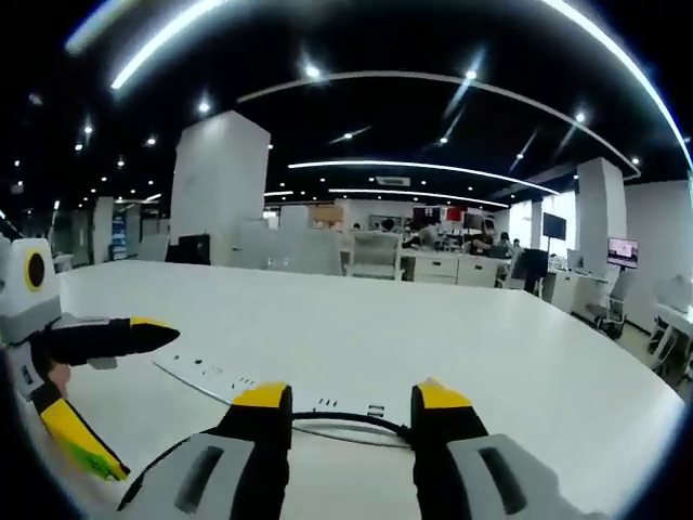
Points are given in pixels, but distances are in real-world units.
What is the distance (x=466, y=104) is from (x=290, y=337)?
3609 millimetres

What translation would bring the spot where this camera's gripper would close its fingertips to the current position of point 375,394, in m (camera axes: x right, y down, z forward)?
(0.013, 0.059, 0.069)

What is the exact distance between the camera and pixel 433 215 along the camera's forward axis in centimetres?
444.3

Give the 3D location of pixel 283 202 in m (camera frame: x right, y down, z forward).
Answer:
(-1.552, -1.711, 5.036)

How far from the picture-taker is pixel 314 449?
0.130 metres

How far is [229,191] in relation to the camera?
237.5 centimetres

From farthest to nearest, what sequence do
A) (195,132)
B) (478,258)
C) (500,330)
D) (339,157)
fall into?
(339,157) → (195,132) → (478,258) → (500,330)

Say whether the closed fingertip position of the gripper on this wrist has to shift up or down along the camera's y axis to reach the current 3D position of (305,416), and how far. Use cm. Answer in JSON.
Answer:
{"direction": "down", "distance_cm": 5.0}

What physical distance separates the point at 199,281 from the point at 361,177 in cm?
467.4

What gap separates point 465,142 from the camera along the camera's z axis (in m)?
3.341

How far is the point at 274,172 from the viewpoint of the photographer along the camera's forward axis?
4.828 m

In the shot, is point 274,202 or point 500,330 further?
point 274,202

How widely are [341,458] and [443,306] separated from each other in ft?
1.385

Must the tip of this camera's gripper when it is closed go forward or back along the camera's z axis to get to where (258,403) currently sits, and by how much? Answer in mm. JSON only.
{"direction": "back", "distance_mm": 47}

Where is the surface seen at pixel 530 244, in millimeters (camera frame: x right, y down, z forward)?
(4625, -787, 4498)

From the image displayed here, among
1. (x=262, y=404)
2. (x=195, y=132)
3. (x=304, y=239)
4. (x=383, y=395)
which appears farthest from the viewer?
(x=195, y=132)

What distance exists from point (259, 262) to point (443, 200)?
195.54 inches

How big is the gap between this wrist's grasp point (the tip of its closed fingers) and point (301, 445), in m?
0.084

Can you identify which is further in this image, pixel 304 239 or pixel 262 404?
pixel 304 239

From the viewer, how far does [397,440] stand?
137 millimetres

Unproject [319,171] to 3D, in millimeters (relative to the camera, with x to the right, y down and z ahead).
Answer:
(-648, -2281, 4676)

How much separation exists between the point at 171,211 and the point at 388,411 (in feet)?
11.326

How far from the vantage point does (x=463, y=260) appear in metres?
1.902

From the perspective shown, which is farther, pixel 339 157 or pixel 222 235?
pixel 339 157

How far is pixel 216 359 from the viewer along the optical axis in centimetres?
22.7

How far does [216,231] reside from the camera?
7.501ft

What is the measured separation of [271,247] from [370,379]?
0.898m
